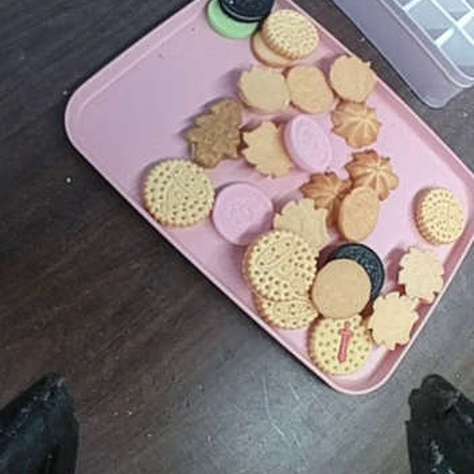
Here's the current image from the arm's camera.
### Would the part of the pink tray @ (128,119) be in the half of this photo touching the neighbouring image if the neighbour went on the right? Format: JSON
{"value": "no"}

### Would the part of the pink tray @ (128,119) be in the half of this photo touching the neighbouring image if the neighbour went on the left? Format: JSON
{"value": "yes"}

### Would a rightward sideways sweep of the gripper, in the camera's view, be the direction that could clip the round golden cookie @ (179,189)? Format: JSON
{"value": "no"}

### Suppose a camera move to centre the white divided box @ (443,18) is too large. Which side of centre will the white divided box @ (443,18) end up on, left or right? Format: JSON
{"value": "left"}

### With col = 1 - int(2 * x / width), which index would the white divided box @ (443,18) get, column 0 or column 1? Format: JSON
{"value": "column 0"}

